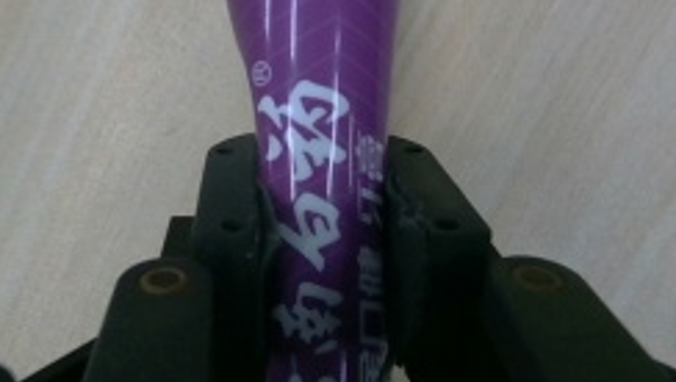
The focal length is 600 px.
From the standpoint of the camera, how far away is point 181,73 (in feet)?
0.389

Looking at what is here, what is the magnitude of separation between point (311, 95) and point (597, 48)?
0.222ft

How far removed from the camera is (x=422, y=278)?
73 millimetres

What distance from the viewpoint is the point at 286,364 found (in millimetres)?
81

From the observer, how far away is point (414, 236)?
0.075m

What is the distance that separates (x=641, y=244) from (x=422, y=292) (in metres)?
0.072

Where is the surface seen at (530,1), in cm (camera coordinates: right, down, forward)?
(3.7, -3.7, 11.9)

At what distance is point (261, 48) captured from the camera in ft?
0.269

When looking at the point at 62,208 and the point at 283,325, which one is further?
the point at 62,208

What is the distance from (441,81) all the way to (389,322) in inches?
2.19

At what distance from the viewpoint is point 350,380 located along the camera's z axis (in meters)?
0.082

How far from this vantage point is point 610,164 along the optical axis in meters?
0.124

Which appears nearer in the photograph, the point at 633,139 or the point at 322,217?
the point at 322,217

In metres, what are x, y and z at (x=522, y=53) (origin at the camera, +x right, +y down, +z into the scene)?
(0.035, -0.027, 0.120)

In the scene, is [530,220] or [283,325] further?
[530,220]

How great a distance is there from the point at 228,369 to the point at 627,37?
3.83 inches

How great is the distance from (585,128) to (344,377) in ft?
0.238

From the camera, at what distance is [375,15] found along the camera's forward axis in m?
0.082

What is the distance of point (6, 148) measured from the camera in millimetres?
120

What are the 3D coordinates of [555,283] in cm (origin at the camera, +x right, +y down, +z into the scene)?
(2.4, 1.0, 7.2)
